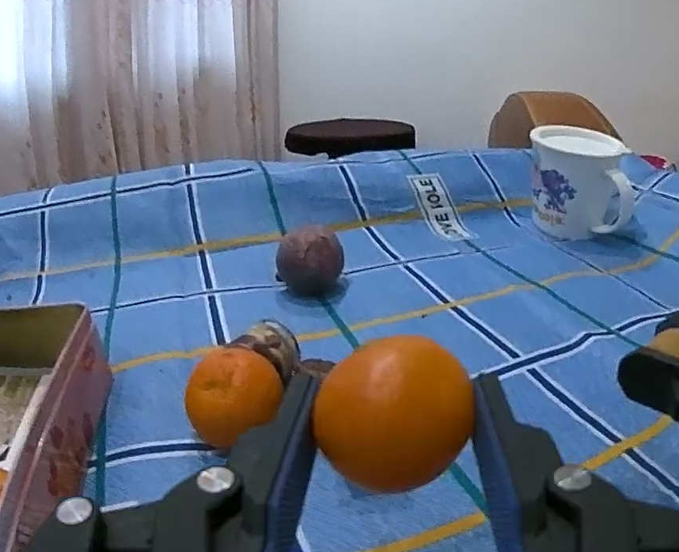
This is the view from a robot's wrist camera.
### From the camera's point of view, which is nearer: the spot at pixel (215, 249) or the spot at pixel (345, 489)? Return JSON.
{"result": "spot at pixel (345, 489)"}

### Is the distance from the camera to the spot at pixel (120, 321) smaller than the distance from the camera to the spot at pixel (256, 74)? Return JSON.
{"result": true}

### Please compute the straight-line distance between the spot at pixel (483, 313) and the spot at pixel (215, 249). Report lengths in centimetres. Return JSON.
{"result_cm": 23.6}

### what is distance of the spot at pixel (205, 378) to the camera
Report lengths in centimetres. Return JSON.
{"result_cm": 20.8}

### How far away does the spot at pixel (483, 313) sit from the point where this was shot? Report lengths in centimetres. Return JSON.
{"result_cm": 31.1}

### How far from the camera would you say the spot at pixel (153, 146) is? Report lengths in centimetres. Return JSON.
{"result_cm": 160.9}

